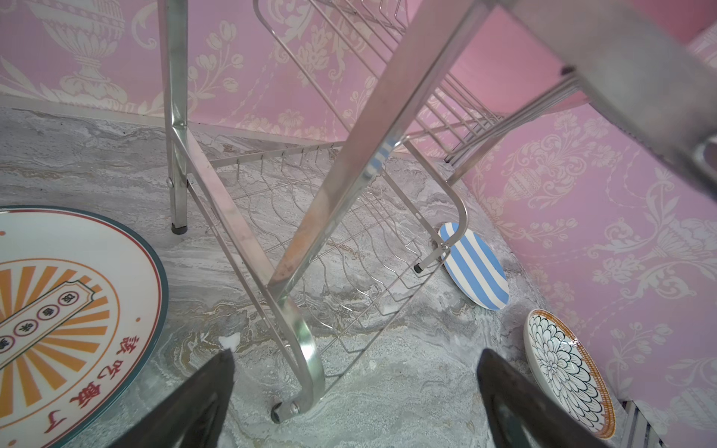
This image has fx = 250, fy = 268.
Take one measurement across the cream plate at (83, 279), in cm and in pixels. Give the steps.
Actual size: about 17.8 cm
Opposite edges: (84, 211), (84, 427)
Size in the image = 427 - 211 = 216 px
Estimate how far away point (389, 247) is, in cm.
47.5
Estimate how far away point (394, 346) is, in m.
0.362
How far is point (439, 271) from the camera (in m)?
0.508
